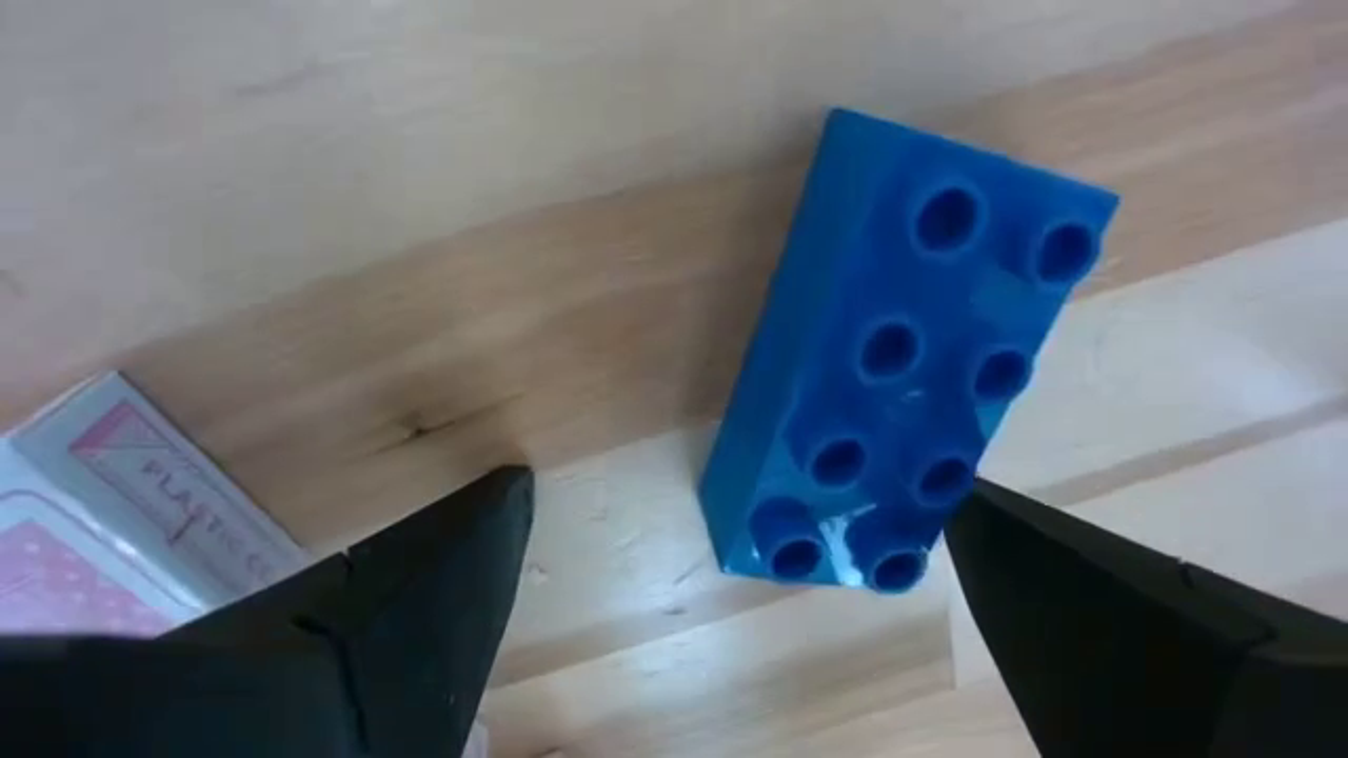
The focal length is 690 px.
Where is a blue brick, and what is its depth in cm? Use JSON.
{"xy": [942, 243], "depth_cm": 7.5}
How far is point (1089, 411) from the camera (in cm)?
11.7
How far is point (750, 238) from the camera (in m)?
0.093
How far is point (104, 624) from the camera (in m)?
0.082
